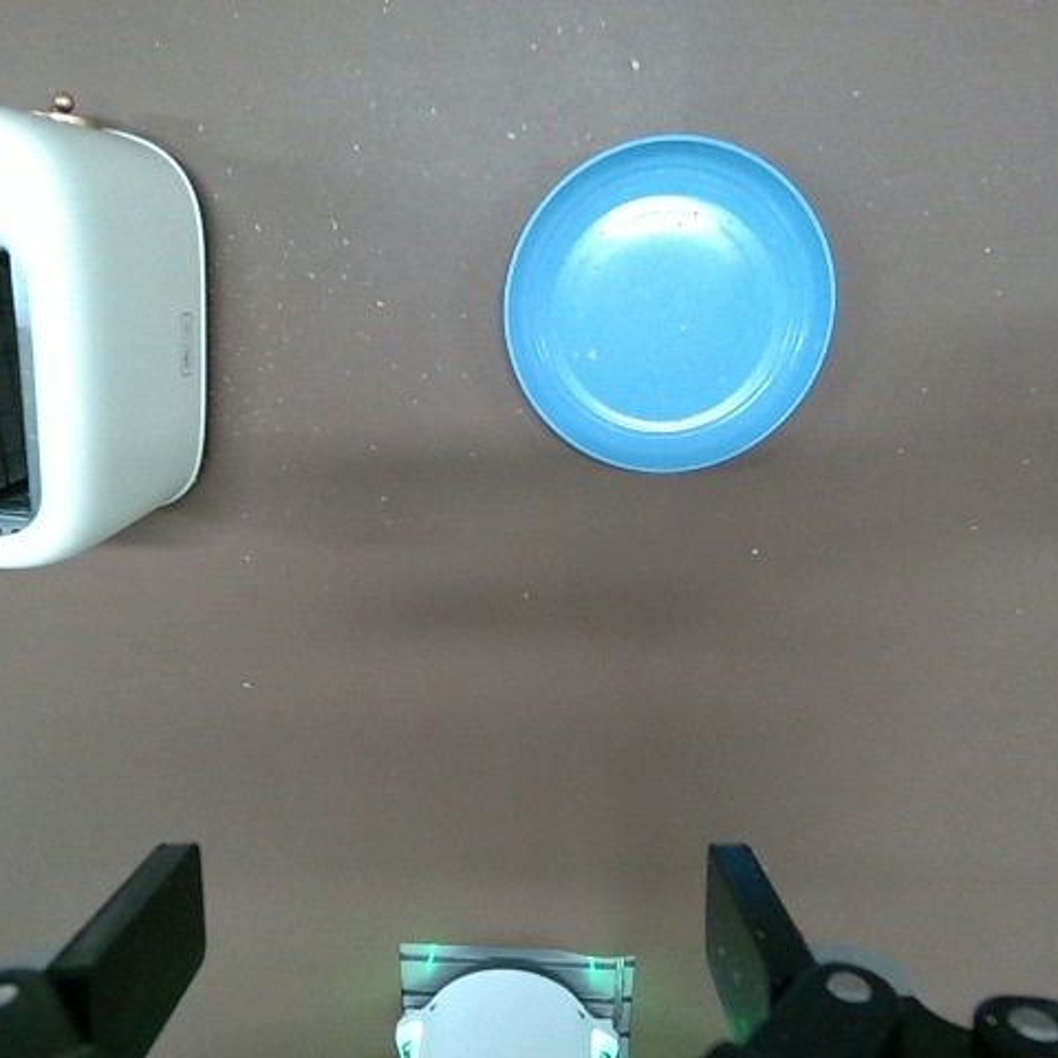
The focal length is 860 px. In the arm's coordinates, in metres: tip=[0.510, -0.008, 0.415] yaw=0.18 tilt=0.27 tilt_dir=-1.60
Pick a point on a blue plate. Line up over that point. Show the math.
Blue plate: pixel (668, 287)
Spot straight below the gripper: (531, 412)
Offset right in the image ~ 0.086 m
Offset up in the image ~ 0.079 m
Image right, in the arm's axes = (cos(yaw), sin(yaw)) = (cos(0.18), sin(0.18)) = (0.984, 0.179)
Image up, in the arm's axes = (-sin(yaw), cos(yaw)) = (-0.179, 0.984)
Move = offset right * image right + offset up * image up = 0.086 * (0.984, 0.179) + 0.079 * (-0.179, 0.984) = (0.070, 0.093) m
New position = tip + move = (0.510, -0.008) + (0.070, 0.093) = (0.580, 0.085) m
Length of the move = sqrt(0.070**2 + 0.093**2) = 0.116 m
Lined up before moving (within 0.02 m)? 0.116 >= 0.02, so no
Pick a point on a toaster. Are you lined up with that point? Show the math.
Toaster: pixel (47, 225)
Spot straight below the gripper: (531, 412)
Offset right in the image ~ -0.213 m
Offset up in the image ~ 0.121 m
Image right, in the arm's axes = (cos(yaw), sin(yaw)) = (cos(0.18), sin(0.18)) = (0.984, 0.179)
Image up, in the arm's axes = (-sin(yaw), cos(yaw)) = (-0.179, 0.984)
Move = offset right * image right + offset up * image up = -0.213 * (0.984, 0.179) + 0.121 * (-0.179, 0.984) = (-0.231, 0.081) m
New position = tip + move = (0.510, -0.008) + (-0.231, 0.081) = (0.279, 0.073) m
Length of the move = sqrt((-0.231)**2 + 0.081**2) = 0.245 m
Lined up (within 0.02 m)? 0.245 >= 0.02, so no
